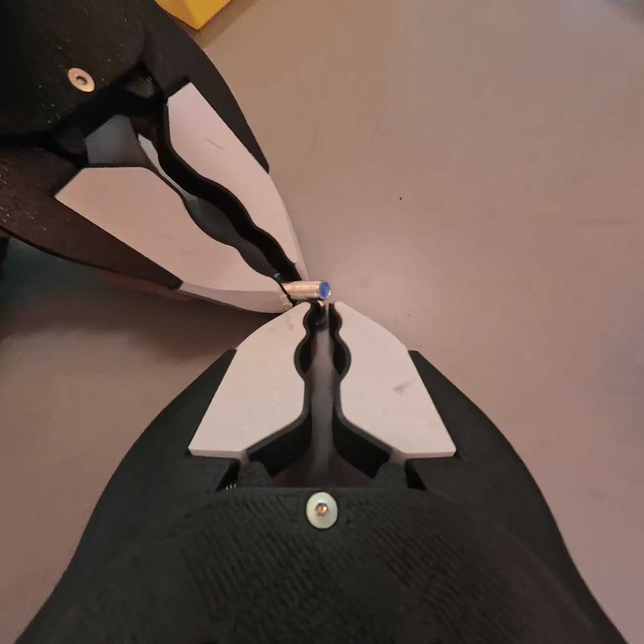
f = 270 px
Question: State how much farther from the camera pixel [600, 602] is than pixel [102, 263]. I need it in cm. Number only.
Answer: 2.4

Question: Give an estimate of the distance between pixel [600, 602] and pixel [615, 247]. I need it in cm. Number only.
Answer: 16.1

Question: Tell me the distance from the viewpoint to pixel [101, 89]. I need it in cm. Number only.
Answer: 8.2

